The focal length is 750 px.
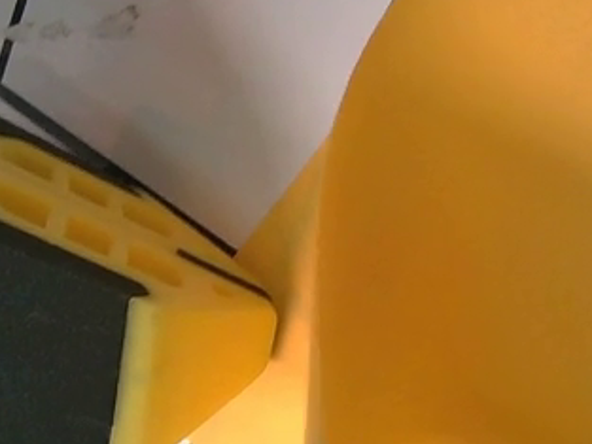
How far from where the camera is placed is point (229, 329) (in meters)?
0.13

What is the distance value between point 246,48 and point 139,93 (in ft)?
0.10

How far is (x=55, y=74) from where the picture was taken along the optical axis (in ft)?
0.60

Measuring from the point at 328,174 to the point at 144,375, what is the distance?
0.162 feet

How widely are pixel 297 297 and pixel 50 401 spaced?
1.97 inches

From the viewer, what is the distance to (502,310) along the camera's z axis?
0.12 metres

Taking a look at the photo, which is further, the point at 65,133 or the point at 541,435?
the point at 65,133

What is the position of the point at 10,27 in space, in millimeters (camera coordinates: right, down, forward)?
(-73, -49, 192)

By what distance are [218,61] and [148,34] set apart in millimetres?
21

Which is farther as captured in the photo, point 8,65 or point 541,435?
point 8,65

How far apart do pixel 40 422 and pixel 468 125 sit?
8.2 centimetres

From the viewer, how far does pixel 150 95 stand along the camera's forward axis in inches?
6.52

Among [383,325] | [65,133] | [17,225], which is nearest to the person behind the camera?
[17,225]

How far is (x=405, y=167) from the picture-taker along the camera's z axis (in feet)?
0.42

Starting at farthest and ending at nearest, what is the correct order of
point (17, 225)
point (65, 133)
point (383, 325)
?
point (65, 133), point (383, 325), point (17, 225)

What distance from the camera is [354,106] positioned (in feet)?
0.44

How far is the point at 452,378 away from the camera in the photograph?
0.12m

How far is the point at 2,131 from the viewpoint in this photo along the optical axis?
140 millimetres

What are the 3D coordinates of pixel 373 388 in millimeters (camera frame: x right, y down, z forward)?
(14, 29, 131)

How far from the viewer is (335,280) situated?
0.14 m

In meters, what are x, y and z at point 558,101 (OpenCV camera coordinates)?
(0.040, -0.019, 0.115)

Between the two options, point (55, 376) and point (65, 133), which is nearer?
point (55, 376)

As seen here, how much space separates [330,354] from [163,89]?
0.227 feet
